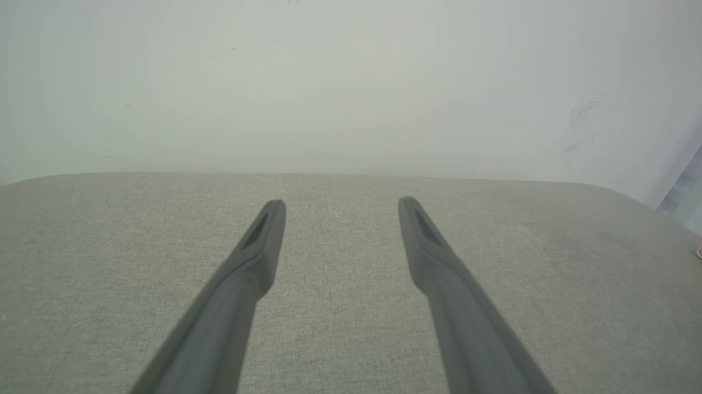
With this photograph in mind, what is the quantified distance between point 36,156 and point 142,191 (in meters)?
0.44

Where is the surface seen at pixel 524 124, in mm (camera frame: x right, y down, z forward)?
(432, -182, 692)

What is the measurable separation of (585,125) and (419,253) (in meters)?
0.90

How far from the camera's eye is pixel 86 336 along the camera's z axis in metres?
0.20

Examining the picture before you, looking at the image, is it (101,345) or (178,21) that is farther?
(178,21)

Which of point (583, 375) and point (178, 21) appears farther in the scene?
point (178, 21)

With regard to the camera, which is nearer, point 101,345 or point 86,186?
point 101,345

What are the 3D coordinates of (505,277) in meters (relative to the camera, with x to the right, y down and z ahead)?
(0.157, 0.082, 0.288)

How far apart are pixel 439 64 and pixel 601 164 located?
2.011 feet

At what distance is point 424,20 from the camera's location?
0.54m

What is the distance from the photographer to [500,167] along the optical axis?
0.75 m

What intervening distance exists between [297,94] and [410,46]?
249 mm

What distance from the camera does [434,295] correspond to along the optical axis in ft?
0.24

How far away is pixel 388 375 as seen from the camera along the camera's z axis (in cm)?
20.0

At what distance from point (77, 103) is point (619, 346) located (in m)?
0.87

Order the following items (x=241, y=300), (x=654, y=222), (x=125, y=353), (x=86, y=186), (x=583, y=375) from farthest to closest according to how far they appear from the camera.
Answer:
(x=654, y=222)
(x=86, y=186)
(x=583, y=375)
(x=125, y=353)
(x=241, y=300)

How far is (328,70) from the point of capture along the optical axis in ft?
1.85

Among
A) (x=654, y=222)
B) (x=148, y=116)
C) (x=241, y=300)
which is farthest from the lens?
(x=148, y=116)

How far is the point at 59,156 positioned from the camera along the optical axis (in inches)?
22.70

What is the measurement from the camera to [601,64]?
2.104 ft

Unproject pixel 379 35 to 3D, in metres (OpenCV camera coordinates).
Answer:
(0.055, -0.318, 0.545)

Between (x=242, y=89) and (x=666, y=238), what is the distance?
2.505 ft

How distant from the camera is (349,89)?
1.933 ft
